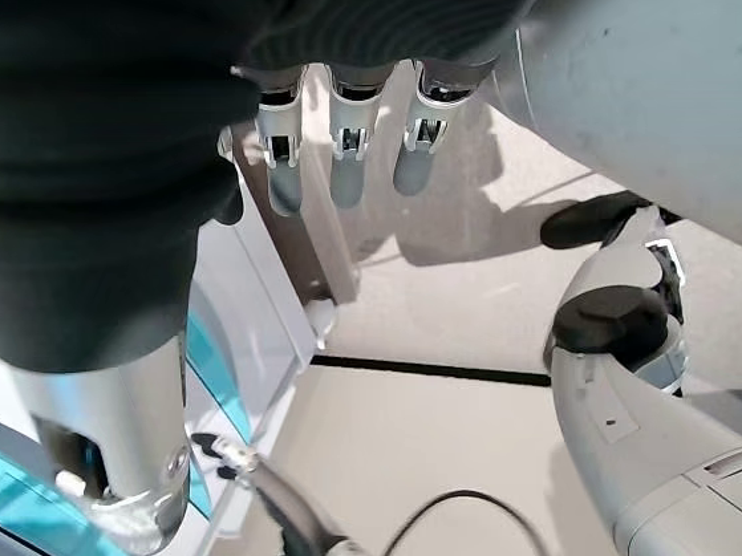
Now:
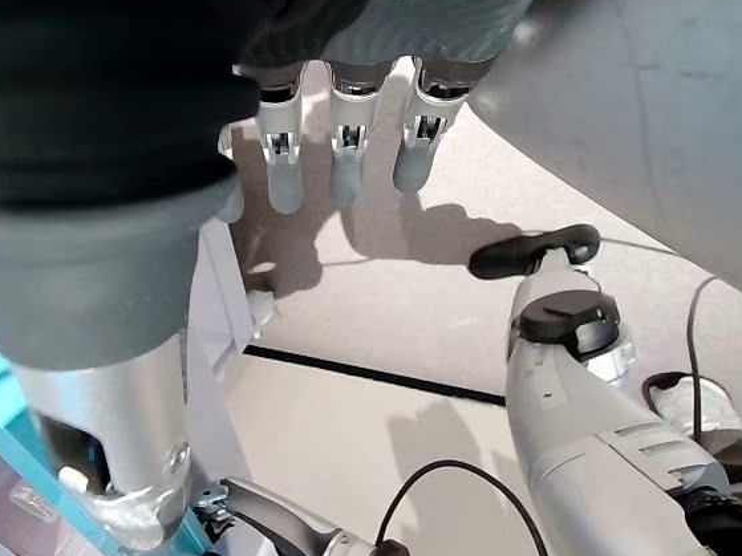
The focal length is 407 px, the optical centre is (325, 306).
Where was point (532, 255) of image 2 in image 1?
[616, 217]
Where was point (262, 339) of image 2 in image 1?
[327, 348]
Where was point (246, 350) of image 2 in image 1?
[313, 361]
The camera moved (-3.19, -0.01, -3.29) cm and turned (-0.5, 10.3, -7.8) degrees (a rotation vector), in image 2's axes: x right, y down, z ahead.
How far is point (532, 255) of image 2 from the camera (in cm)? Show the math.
Same point in image 1: (616, 217)
Lens distortion: small
Without the rotation = (616, 217) rotated by (0.5, -10.3, 7.8) degrees = (526, 254)
Parallax in x = 526 − 532 = -6 px, too small to triangulate
Estimated depth ≈ 72.8 cm
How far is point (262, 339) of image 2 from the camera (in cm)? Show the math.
Same point in image 1: (327, 348)
Lens distortion: small
Without the rotation = (327, 348) rotated by (0.5, -10.3, 7.8) degrees = (248, 340)
Parallax in x = 248 − 262 = -14 px
Pixels from centre = 248 − 325 = -77 px
Depth = (focal length × move right − pixels from centre × move ahead) / parallax = (407 × (-3.19) − (-77) × (-3.29)) / (-14) = (-1298.33 − 253.33) / (-14) = -1551.66 / (-14) = 110.8 cm
